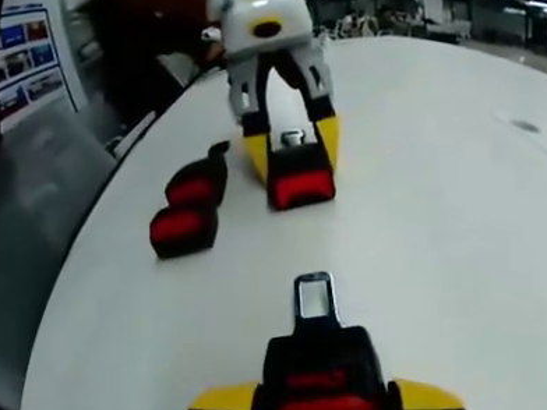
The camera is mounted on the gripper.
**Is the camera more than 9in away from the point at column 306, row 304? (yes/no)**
No.

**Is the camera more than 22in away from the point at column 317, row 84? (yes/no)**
No.

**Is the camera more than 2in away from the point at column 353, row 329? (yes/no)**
Yes.

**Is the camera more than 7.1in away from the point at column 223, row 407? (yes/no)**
No.

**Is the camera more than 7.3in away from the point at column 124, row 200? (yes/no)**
Yes.

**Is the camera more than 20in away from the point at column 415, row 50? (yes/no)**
Yes.

